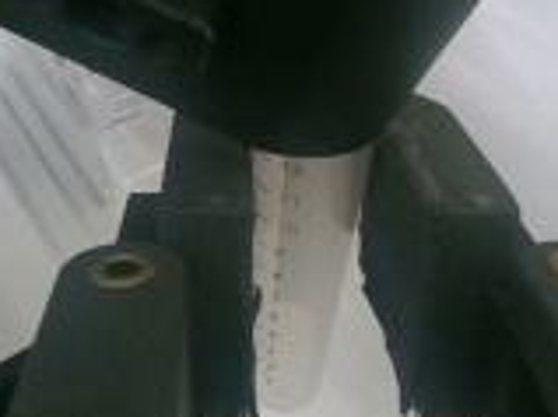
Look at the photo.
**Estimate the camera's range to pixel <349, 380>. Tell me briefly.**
Looking through the camera, pixel <349, 380> is about 7.9 in away.

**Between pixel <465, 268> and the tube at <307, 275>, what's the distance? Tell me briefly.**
Going straight from pixel <465, 268> to the tube at <307, 275> covers 1.3 in.

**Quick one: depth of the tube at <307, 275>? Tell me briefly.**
Along the camera's viewing axis, the tube at <307, 275> is 4.6 in out.

